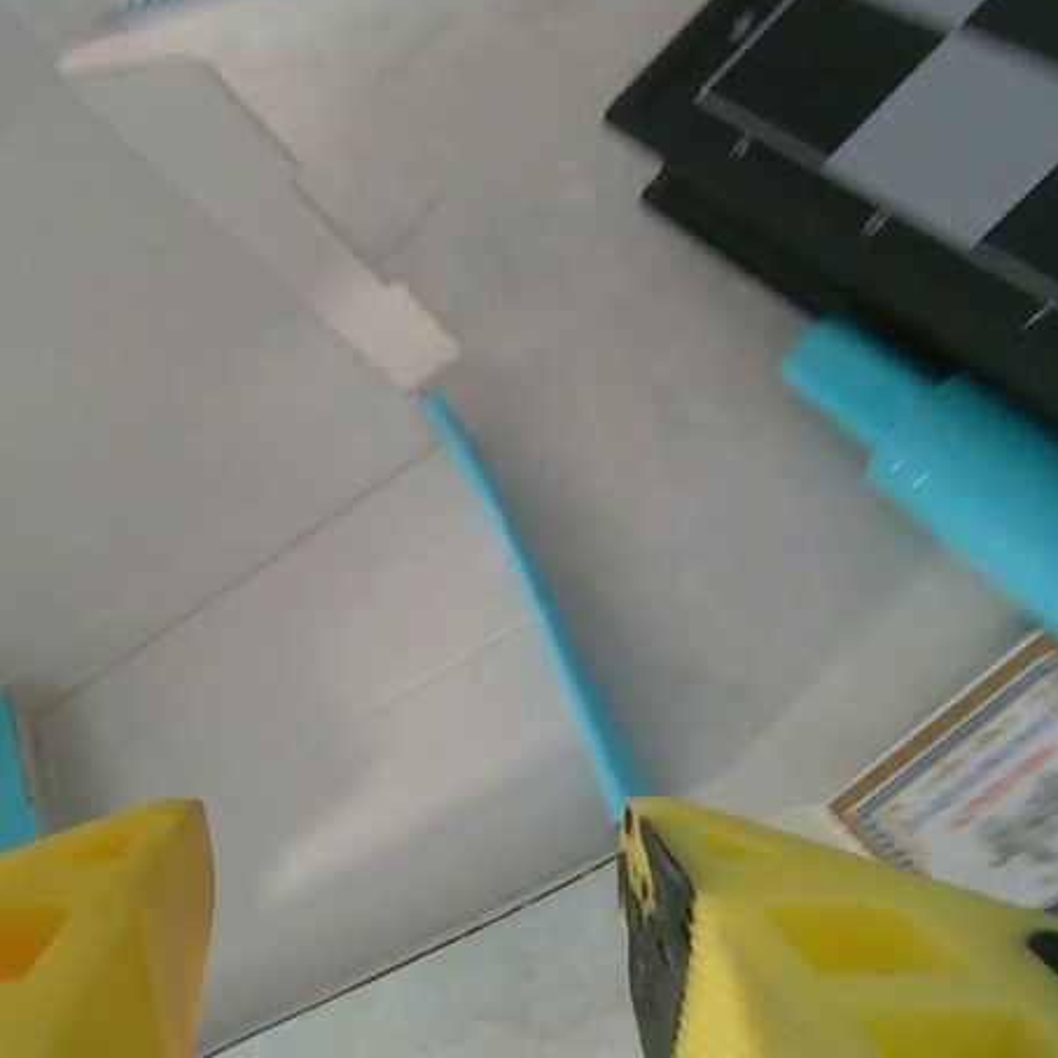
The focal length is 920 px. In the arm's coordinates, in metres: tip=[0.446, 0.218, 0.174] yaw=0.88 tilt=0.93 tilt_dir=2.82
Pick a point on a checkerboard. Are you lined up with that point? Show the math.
Checkerboard: pixel (970, 124)
Where the gripper would land, going straight down: (698, 860)
Error right in the image ≈ 0.088 m
Error up in the image ≈ 0.149 m
Image right, in the arm's axes = (cos(yaw), sin(yaw)) = (cos(0.88), sin(0.88)) = (0.637, 0.771)
Image up, in the arm's axes = (-sin(yaw), cos(yaw)) = (-0.771, 0.637)
Move = error right × image right + error up × image up = 0.088 × (0.637, 0.771) + 0.149 × (-0.771, 0.637) = (-0.059, 0.163) m
Goal = tip + move = (0.446, 0.218) + (-0.059, 0.163) = (0.387, 0.381) m
Length of the move = √((-0.059)² + 0.163²) = 0.173 m
Lined up (within 0.02 m)? 0.173 ≥ 0.02, so no
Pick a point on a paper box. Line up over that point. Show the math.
Paper box: pixel (129, 498)
Where the gripper would land, going straight down: (698, 860)
Error right in the image ≈ -0.139 m
Error up in the image ≈ 0.101 m
Image right, in the arm's axes = (cos(yaw), sin(yaw)) = (cos(0.88), sin(0.88)) = (0.637, 0.771)
Image up, in the arm's axes = (-sin(yaw), cos(yaw)) = (-0.771, 0.637)
Move = error right × image right + error up × image up = -0.139 × (0.637, 0.771) + 0.101 × (-0.771, 0.637) = (-0.166, -0.043) m
Goal = tip + move = (0.446, 0.218) + (-0.166, -0.043) = (0.280, 0.175) m
Length of the move = √((-0.166)² + (-0.043)²) = 0.171 m
Lined up already (within 0.02 m)? 0.171 ≥ 0.02, so no
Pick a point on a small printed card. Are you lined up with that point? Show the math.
Small printed card: pixel (1028, 797)
Where the gripper would land, going straight down: (698, 860)
Error right in the image ≈ 0.068 m
Error up in the image ≈ 0.010 m
Image right, in the arm's axes = (cos(yaw), sin(yaw)) = (cos(0.88), sin(0.88)) = (0.637, 0.771)
Image up, in the arm's axes = (-sin(yaw), cos(yaw)) = (-0.771, 0.637)
Move = error right × image right + error up × image up = 0.068 × (0.637, 0.771) + 0.010 × (-0.771, 0.637) = (0.036, 0.059) m
Goal = tip + move = (0.446, 0.218) + (0.036, 0.059) = (0.482, 0.277) m
Length of the move = √(0.036² + 0.059²) = 0.069 m
Lined up (within 0.02 m)? 0.069 ≥ 0.02, so no
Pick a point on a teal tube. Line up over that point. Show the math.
Teal tube: pixel (998, 517)
Where the gripper would land, going straight down: (698, 860)
Error right in the image ≈ 0.075 m
Error up in the image ≈ 0.065 m
Image right, in the arm's axes = (cos(yaw), sin(yaw)) = (cos(0.88), sin(0.88)) = (0.637, 0.771)
Image up, in the arm's axes = (-sin(yaw), cos(yaw)) = (-0.771, 0.637)
Move = error right × image right + error up × image up = 0.075 × (0.637, 0.771) + 0.065 × (-0.771, 0.637) = (-0.002, 0.099) m
Goal = tip + move = (0.446, 0.218) + (-0.002, 0.099) = (0.444, 0.317) m
Length of the move = √((-0.002)² + 0.099²) = 0.099 m
Lined up already (within 0.02 m)? 0.099 ≥ 0.02, so no
